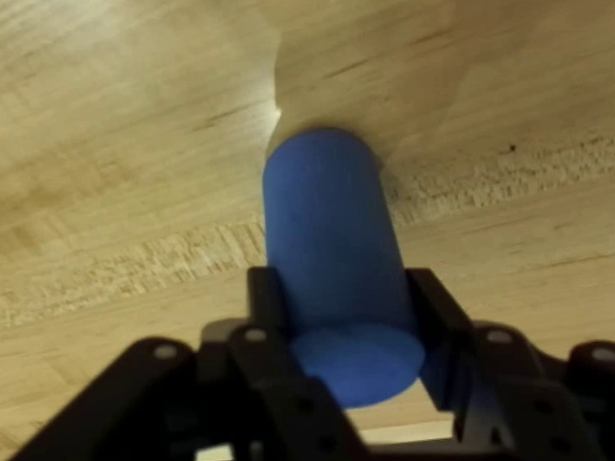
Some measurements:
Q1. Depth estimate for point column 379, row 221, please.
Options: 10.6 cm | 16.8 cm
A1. 16.8 cm

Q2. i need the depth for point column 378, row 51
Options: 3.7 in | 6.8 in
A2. 6.8 in

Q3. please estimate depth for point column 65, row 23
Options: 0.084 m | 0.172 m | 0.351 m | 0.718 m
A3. 0.172 m

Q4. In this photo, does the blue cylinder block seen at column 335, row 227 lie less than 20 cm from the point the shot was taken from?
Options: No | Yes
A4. Yes

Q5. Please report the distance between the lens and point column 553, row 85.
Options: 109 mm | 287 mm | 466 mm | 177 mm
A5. 177 mm

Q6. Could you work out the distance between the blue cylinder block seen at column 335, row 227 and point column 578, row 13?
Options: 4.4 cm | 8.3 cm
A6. 8.3 cm

